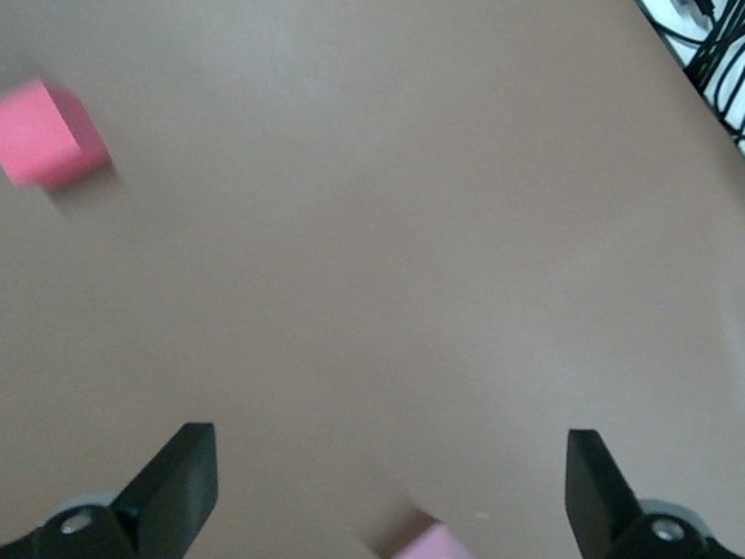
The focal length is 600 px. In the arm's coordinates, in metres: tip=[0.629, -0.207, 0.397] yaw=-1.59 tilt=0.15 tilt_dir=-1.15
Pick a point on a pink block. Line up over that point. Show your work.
Pink block: at (40, 131)
Where the gripper would land: (363, 290)
Offset right in the image ≈ -0.253 m
Offset up in the image ≈ 0.141 m
Image right, in the arm's axes = (cos(yaw), sin(yaw)) = (cos(-1.59), sin(-1.59)) = (-0.019, -1.000)
Image up, in the arm's axes = (-sin(yaw), cos(yaw)) = (1.000, -0.019)
Move = offset right * image right + offset up * image up = -0.253 * (-0.019, -1.000) + 0.141 * (1.000, -0.019) = (0.146, 0.250) m
New position = tip + move = (0.629, -0.207) + (0.146, 0.250) = (0.775, 0.043) m
Distance to move = sqrt(0.146^2 + 0.250^2) = 0.290 m
Lined up to begin with (within 0.02 m)? 0.290 >= 0.02, so no
